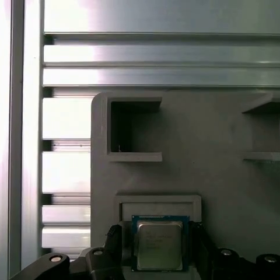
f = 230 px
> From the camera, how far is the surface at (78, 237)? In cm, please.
Roughly 17.0 cm.
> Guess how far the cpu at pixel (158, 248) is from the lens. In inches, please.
Roughly 5.8 in.
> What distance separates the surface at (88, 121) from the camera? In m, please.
Roughly 0.173 m.
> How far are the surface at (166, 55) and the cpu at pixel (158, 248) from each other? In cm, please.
Roughly 13.7 cm.
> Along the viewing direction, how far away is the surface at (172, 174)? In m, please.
Roughly 0.164 m.
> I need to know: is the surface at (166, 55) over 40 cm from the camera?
No.
